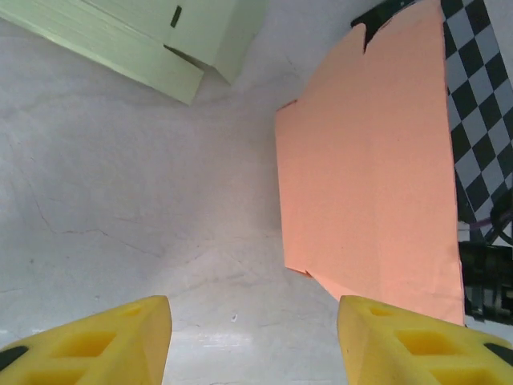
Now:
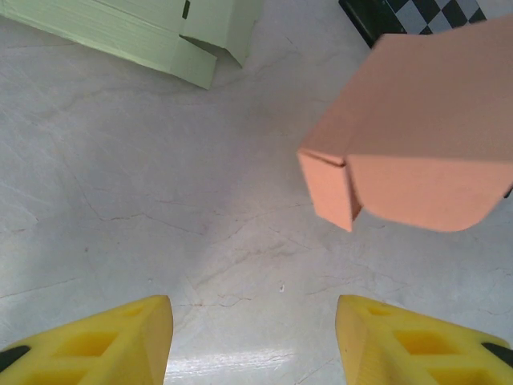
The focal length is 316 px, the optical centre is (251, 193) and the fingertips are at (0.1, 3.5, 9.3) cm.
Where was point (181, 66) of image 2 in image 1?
[162, 78]
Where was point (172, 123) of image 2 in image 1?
[144, 138]
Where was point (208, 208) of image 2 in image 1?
[169, 231]
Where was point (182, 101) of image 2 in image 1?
[158, 114]
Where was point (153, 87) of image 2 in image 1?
[128, 96]
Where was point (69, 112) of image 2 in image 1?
[31, 114]
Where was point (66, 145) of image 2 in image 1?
[22, 149]
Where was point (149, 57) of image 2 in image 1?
[126, 64]
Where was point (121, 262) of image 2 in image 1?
[68, 277]
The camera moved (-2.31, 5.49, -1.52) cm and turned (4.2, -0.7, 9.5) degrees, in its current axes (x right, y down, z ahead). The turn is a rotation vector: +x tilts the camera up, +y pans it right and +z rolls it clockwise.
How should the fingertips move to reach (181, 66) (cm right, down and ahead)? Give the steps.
In image 1: (162, 78)
Lens distortion: small
Without the rotation = (162, 78) rotated by (-4.2, 0.7, -9.5) degrees = (153, 119)
Disparity in y = 119 − 66 = 53 px
Pixels from centre = 119 − 193 = -74 px
Depth = (focal length × move down − pixels from centre × move ahead) ÷ disparity = (316 × 5.49 − (-74) × (-1.52)) ÷ 53 = (1734.84 − 112.48) ÷ 53 = 1622.36 ÷ 53 = 30.6 cm
Right of the camera ≈ -6.9 cm
Down from the camera ≈ -12.4 cm
From the fingertips = (right, down, depth) − fingertips = (-6.9, -12.4, 30.6) − (0.1, 3.5, 9.3) = (-7.0, -15.9, 21.3) cm
Would the fingertips close on that exact spot? no
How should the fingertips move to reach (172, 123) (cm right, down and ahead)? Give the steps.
In image 1: (144, 138)
Lens distortion: small
Without the rotation = (144, 138) rotated by (-4.2, 0.7, -9.5) degrees = (143, 179)
Disparity in y = 179 − 123 = 56 px
Pixels from centre = 179 − 193 = -14 px
Depth = (focal length × move down − pixels from centre × move ahead) ÷ disparity = (316 × 5.49 − (-14) × (-1.52)) ÷ 56 = (1734.84 − 21.28) ÷ 56 = 1713.56 ÷ 56 = 30.6 cm
Right of the camera = (x − centre x) × depth ÷ focal length = (172 − 251) × 30.6 ÷ 316 = -7.7 cm
Down from the camera = (y − centre y) × depth ÷ focal length = (123 − 193) × 30.6 ÷ 316 = -6.8 cm
From the fingertips = (right, down, depth) − fingertips = (-7.7, -6.8, 30.6) − (0.1, 3.5, 9.3) = (-7.8, -10.3, 21.3) cm
Would the fingertips close on that exact spot? no
